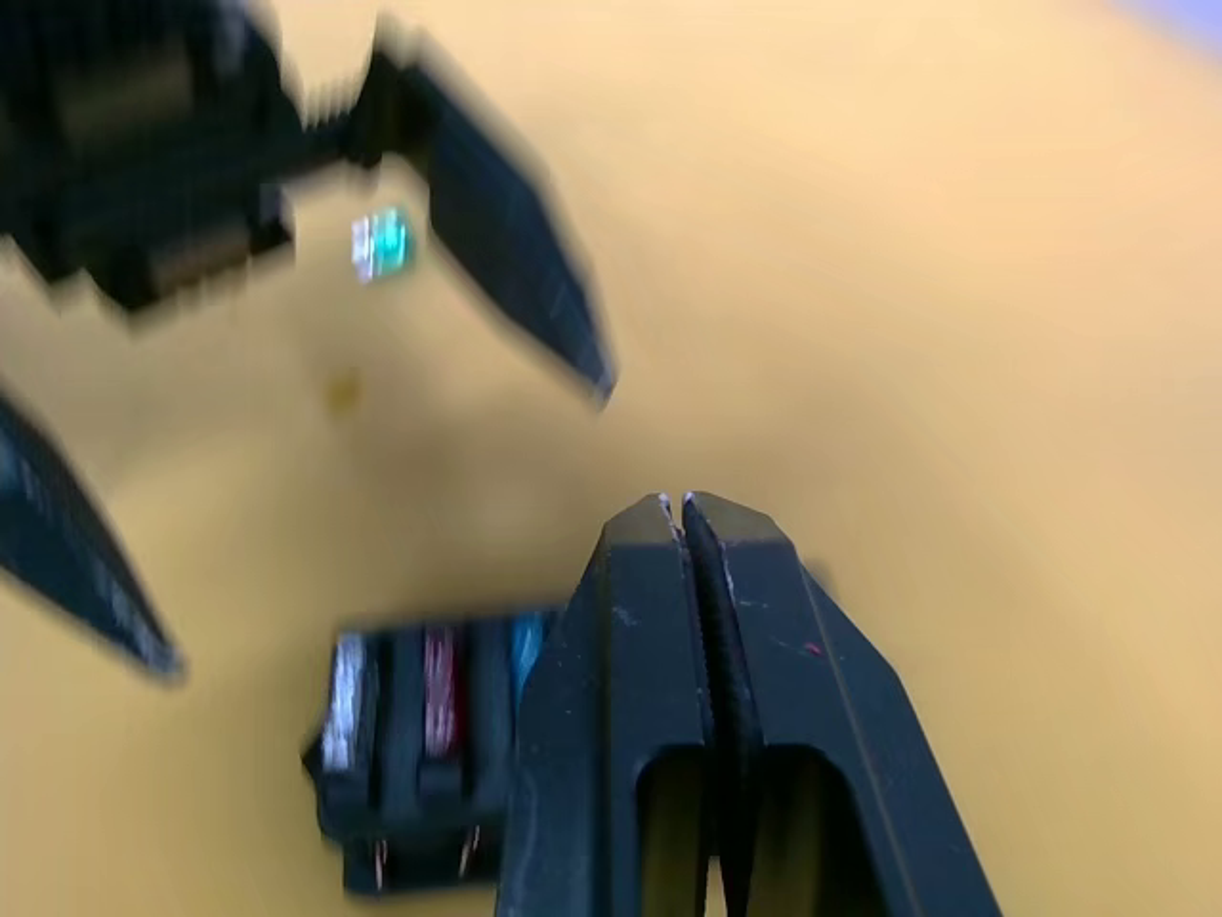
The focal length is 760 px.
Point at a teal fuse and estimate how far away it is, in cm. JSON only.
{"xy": [384, 247], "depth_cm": 21.5}
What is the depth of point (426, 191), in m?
0.149
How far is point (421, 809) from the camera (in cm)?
12.4
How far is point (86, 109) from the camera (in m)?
0.115
